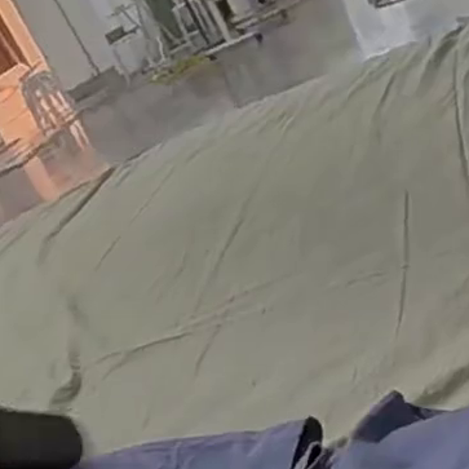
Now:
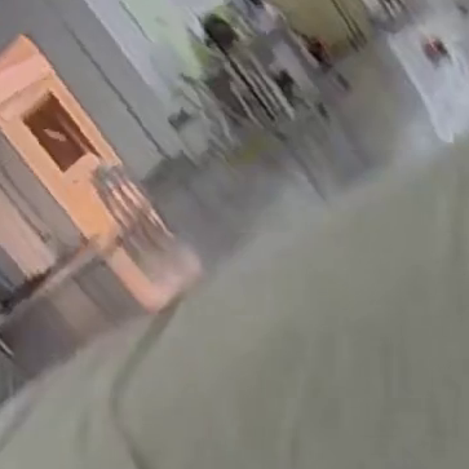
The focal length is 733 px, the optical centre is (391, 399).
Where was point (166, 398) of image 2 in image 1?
[92, 251]
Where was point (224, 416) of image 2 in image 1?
[149, 258]
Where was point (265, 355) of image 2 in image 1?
[191, 213]
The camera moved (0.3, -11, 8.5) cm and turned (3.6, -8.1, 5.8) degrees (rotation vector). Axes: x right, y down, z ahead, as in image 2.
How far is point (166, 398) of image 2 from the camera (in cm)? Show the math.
Match in image 1: (92, 251)
Lens distortion: too large to triangulate
Depth by eye ≈ 97.1 cm
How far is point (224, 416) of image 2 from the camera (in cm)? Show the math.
Match in image 1: (149, 258)
Lens distortion: too large to triangulate
Depth by eye ≈ 80.4 cm
